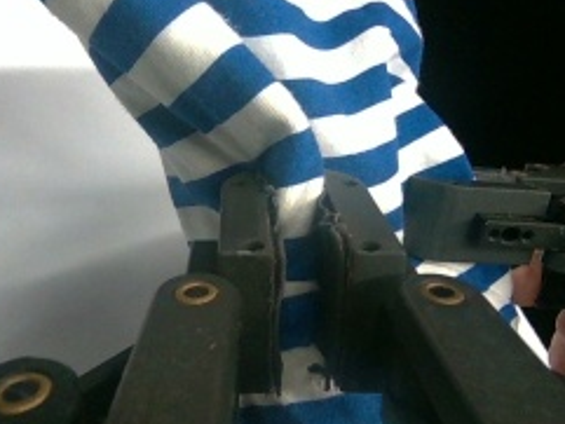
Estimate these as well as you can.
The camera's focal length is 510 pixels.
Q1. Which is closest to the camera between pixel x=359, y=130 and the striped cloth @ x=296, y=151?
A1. striped cloth @ x=296, y=151

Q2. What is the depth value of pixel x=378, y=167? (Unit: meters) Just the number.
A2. 0.126

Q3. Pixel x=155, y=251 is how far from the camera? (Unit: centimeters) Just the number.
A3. 25.2

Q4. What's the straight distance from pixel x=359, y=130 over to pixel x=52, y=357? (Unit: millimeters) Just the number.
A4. 154

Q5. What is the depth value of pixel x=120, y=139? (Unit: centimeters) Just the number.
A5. 27.0

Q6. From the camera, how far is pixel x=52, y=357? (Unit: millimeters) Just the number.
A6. 196

